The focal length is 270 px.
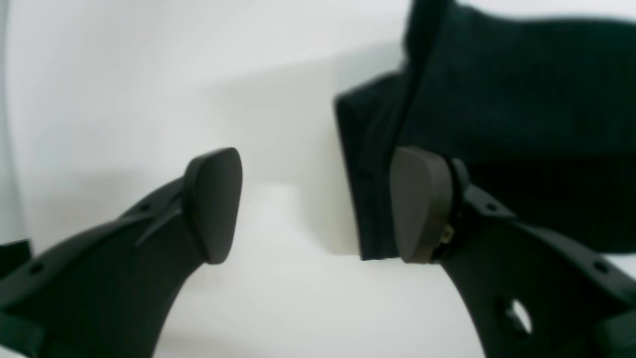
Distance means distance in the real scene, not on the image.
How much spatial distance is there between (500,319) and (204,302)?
233mm

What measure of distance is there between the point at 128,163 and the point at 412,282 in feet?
0.853

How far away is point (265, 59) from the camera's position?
206 mm

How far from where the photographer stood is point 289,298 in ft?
0.705

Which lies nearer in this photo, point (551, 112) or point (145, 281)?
point (145, 281)

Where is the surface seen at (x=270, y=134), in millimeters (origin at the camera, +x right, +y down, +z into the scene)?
(-41, -37, 210)

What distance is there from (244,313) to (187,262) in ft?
0.558

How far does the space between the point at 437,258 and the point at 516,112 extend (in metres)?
0.123

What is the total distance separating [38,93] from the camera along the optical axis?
10.16 inches

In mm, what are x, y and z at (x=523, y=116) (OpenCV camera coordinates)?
(118, -39, 157)

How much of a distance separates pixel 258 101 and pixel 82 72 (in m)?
0.178

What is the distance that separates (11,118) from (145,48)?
0.594ft

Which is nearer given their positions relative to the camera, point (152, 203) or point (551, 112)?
point (152, 203)

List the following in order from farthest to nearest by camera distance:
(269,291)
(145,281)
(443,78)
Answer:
1. (269,291)
2. (443,78)
3. (145,281)

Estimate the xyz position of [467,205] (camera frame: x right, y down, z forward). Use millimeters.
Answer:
(41, 7, 76)

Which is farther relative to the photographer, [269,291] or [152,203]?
[269,291]

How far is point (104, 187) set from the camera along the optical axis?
25.0 centimetres

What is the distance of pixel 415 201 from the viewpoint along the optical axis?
0.278 feet

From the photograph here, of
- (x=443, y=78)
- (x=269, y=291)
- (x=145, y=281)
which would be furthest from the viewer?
(x=269, y=291)

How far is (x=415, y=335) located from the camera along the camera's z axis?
0.642 feet

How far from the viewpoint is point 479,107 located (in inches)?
6.21

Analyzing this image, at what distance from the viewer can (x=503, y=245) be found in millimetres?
66

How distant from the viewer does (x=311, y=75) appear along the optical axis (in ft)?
0.655
